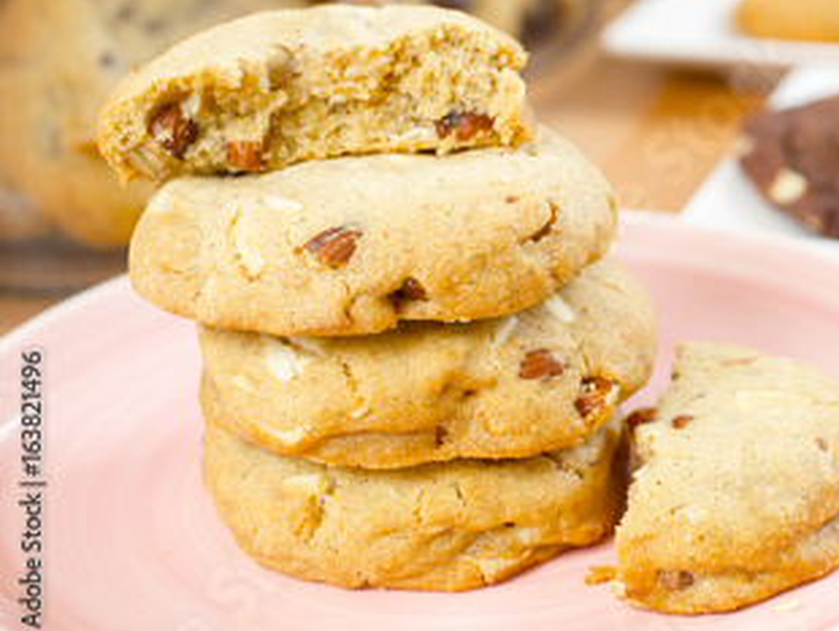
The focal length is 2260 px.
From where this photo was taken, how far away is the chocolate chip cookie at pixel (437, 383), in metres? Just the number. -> 0.342
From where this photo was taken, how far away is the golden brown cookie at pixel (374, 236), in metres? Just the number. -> 0.334
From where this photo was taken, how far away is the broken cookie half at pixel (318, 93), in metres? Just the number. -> 0.353
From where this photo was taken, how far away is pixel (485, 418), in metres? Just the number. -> 0.347
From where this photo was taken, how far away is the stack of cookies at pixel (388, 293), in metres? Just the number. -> 0.334
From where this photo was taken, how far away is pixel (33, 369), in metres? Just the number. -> 0.398
